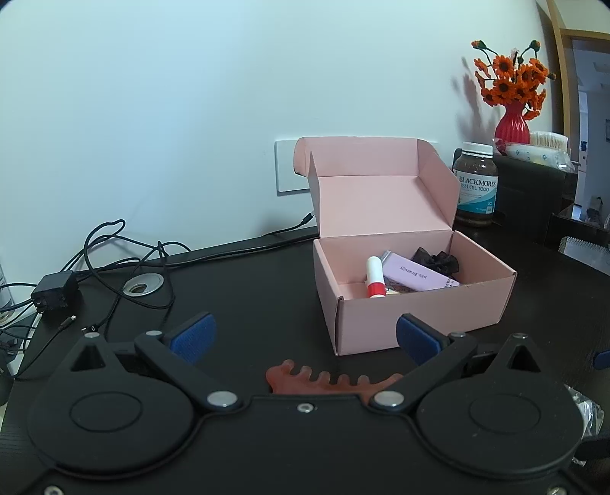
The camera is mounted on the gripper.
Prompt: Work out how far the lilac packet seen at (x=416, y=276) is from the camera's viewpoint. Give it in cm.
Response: 27.6 cm.

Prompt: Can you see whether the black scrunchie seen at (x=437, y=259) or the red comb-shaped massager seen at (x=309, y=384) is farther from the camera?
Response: The black scrunchie is more distant.

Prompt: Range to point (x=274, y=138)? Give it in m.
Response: Depth: 0.457 m.

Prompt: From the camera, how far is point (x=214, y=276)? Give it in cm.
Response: Close to 35.5 cm.

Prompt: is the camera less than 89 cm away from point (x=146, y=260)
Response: yes

